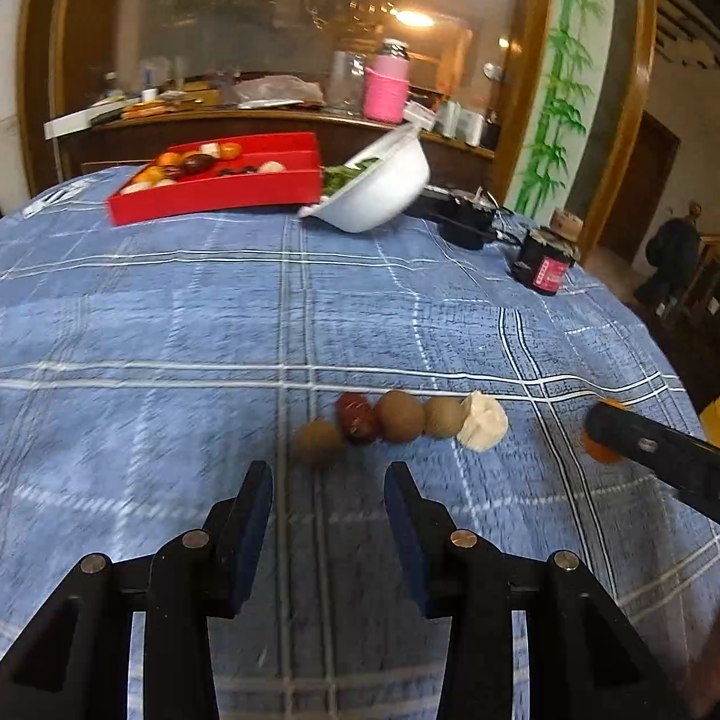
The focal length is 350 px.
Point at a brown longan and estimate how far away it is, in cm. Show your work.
Position in the image: (318, 443)
Opposite edges: (294, 455), (339, 430)
Size in pixels = √((339 - 294)² + (455 - 430)²) = 51 px
Physical size ≈ 2.2 cm
Distance = focal length · physical size / size in pixels = 350 · 2.2 / 51 = 15.1 cm
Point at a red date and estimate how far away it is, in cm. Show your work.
Position in the image: (355, 415)
Opposite edges: (347, 392), (366, 444)
Size in pixels = √((366 - 347)² + (444 - 392)²) = 55 px
Physical size ≈ 2.7 cm
Distance = focal length · physical size / size in pixels = 350 · 2.7 / 55 = 17.2 cm
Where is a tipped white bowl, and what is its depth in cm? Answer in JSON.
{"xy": [371, 189], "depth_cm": 25.1}
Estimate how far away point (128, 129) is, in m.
0.60
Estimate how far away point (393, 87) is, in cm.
47.6
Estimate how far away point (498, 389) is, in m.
0.20
